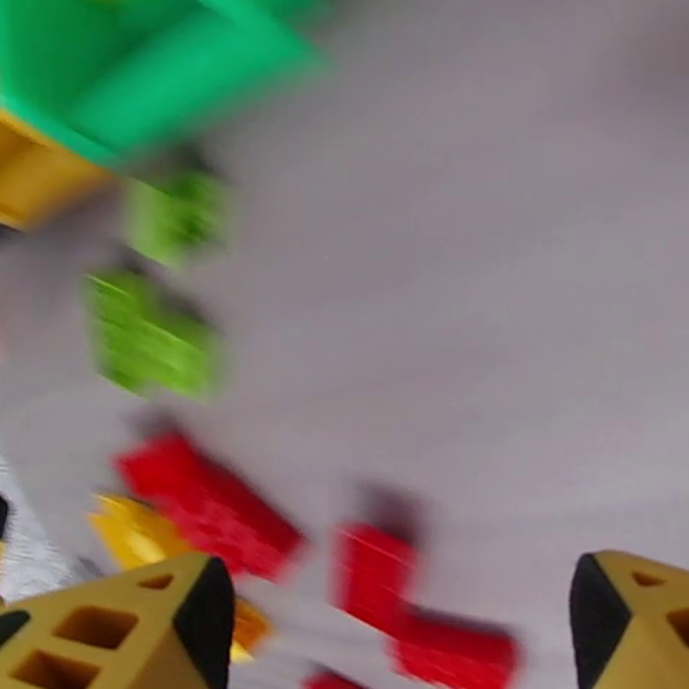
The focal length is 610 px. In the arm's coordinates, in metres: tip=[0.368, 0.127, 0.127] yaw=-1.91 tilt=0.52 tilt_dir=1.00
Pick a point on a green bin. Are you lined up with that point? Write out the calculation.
Green bin: pixel (128, 5)
Spot straight below the gripper: (598, 329)
Error right in the picture: about -0.206 m
Error up in the picture: about 0.118 m
Picture right, in the arm's axes = (cos(yaw), sin(yaw)) = (cos(-1.91), sin(-1.91)) = (-0.333, -0.943)
Picture up, in the arm's axes = (-sin(yaw), cos(yaw)) = (0.943, -0.333)
Move = error right * picture right + error up * picture up = -0.206 * (-0.333, -0.943) + 0.118 * (0.943, -0.333) = (0.180, 0.155) m
Target = tip + move = (0.368, 0.127) + (0.180, 0.155) = (0.548, 0.282) m
Length of the move = sqrt(0.180^2 + 0.155^2) = 0.238 m
Lined up (within 0.02 m)? 0.238 >= 0.02, so no
